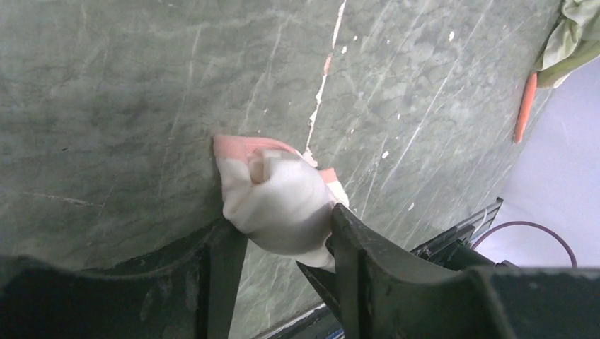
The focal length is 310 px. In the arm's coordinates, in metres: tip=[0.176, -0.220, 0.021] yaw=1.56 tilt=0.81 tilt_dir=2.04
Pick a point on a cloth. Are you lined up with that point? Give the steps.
Cloth: at (281, 195)
Going straight down, the gripper lands at: (286, 207)
Gap right in the image ≈ -0.014 m
Gap up in the image ≈ 0.022 m
Image right, in the arm's axes = (cos(yaw), sin(yaw)) = (cos(1.56), sin(1.56)) = (0.011, 1.000)
Image up, in the arm's axes = (-sin(yaw), cos(yaw)) = (-1.000, 0.011)
Move = gap right × image right + gap up × image up = -0.014 × (0.011, 1.000) + 0.022 × (-1.000, 0.011) = (-0.022, -0.014) m
New position = tip + move = (0.176, -0.220) + (-0.022, -0.014) = (0.154, -0.234) m
Length of the move = √((-0.022)² + (-0.014)²) = 0.026 m
Lined up (within 0.02 m)? 0.026 ≥ 0.02, so no
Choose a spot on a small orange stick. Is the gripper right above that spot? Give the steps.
Small orange stick: at (532, 81)
Going straight down, the gripper lands at: (286, 207)
Gap right in the image ≈ 0.407 m
Gap up in the image ≈ -0.010 m (measured parallel to the ground, though from here the point appears above the landing spot)
Image right, in the arm's axes = (cos(yaw), sin(yaw)) = (cos(1.56), sin(1.56)) = (0.011, 1.000)
Image up, in the arm's axes = (-sin(yaw), cos(yaw)) = (-1.000, 0.011)
Move = gap right × image right + gap up × image up = 0.407 × (0.011, 1.000) + (-0.010) × (-1.000, 0.011) = (0.014, 0.407) m
New position = tip + move = (0.176, -0.220) + (0.014, 0.407) = (0.190, 0.187) m
Length of the move = √(0.014² + 0.407²) = 0.407 m
Lined up (within 0.02 m)? 0.407 ≥ 0.02, so no
